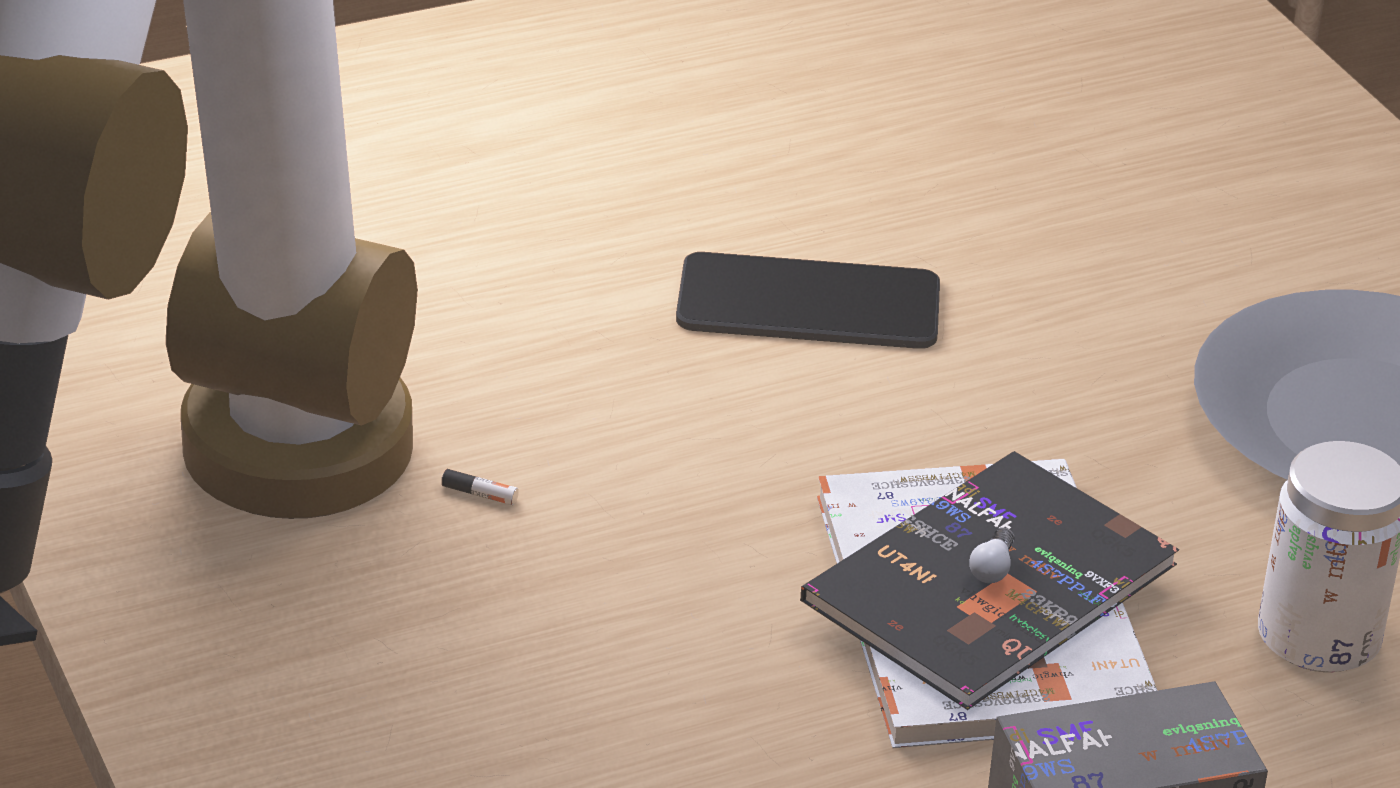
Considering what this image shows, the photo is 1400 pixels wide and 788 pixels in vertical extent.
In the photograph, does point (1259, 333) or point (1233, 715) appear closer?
point (1233, 715)

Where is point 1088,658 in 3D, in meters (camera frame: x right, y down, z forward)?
(0.209, 0.142, 1.872)

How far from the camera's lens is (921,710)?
6.016 ft

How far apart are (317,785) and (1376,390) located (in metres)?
0.71

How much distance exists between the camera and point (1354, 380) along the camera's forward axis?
2.10 meters

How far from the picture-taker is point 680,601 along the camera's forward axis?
192.1 centimetres

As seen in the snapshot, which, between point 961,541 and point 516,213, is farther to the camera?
point 516,213

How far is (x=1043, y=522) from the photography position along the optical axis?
76.63 inches

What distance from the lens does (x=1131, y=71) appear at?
2390 millimetres

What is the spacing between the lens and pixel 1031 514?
1.95 metres

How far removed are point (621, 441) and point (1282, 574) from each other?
0.40 m

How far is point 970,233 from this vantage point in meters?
2.22

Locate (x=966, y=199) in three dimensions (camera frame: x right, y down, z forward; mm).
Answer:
(173, -126, 2254)

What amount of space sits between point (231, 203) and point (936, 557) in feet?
1.41

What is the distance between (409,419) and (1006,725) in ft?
1.42

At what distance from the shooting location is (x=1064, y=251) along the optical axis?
221.0cm

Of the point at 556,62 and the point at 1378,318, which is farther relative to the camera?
the point at 556,62
